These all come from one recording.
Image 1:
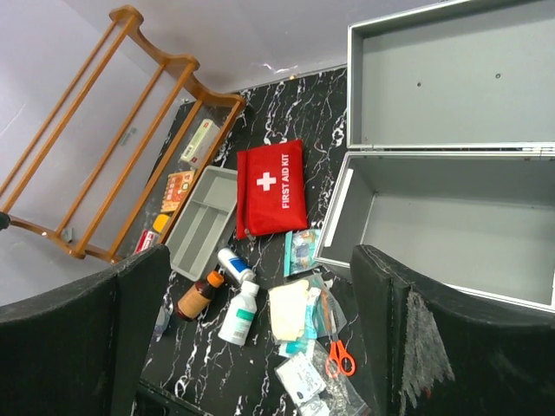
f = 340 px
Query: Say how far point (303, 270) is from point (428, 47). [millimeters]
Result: 361
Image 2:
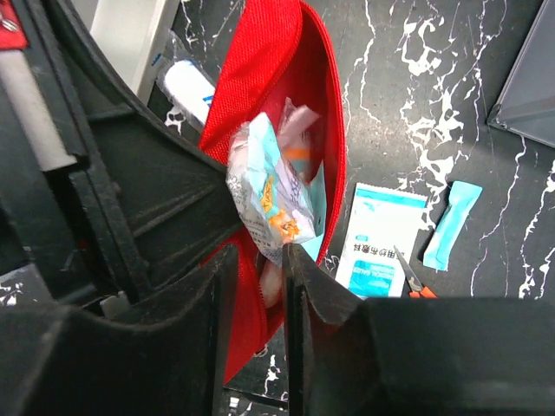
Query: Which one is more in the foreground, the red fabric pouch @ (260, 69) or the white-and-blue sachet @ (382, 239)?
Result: red fabric pouch
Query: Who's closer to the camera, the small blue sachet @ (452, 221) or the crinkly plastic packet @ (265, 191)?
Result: crinkly plastic packet
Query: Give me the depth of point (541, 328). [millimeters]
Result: 32
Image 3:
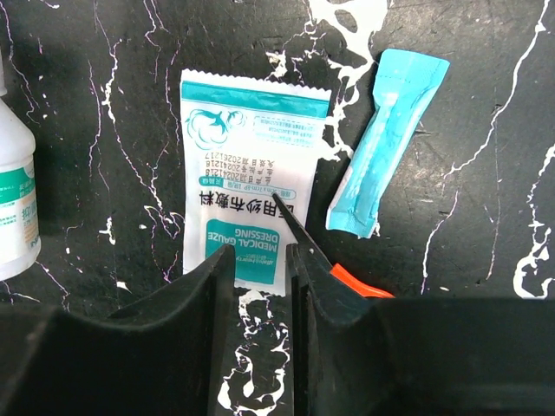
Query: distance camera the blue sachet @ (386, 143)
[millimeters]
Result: 134
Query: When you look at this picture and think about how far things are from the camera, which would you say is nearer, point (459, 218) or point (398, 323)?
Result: point (398, 323)
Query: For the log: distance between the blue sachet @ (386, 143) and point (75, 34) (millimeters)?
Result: 133
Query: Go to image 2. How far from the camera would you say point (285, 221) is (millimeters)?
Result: 145
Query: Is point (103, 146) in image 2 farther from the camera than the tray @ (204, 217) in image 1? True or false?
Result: False
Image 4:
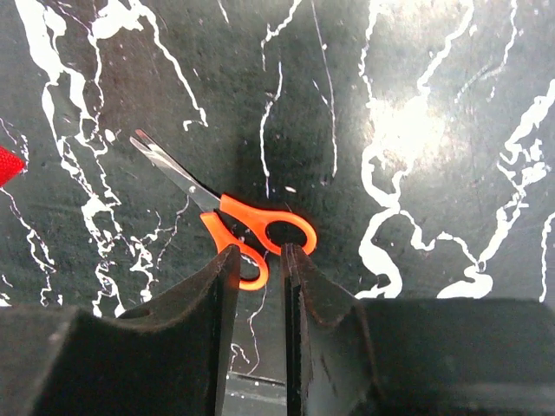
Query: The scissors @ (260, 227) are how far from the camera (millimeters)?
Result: 156
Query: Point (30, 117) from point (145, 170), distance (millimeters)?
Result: 52
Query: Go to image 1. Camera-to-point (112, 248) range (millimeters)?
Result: 855
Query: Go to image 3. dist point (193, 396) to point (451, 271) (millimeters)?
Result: 131
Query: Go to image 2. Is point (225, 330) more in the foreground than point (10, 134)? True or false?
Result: False
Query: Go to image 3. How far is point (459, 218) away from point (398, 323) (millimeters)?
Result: 132
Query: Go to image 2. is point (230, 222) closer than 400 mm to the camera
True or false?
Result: True
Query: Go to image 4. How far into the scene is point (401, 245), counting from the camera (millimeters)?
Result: 152
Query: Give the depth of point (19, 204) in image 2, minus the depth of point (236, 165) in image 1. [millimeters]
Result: -690
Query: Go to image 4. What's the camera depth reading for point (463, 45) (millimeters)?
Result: 111
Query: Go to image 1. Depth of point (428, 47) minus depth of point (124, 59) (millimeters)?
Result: -464
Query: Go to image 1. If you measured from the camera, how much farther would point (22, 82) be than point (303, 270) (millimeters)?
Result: 181
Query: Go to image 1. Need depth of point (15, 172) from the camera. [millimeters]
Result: 675
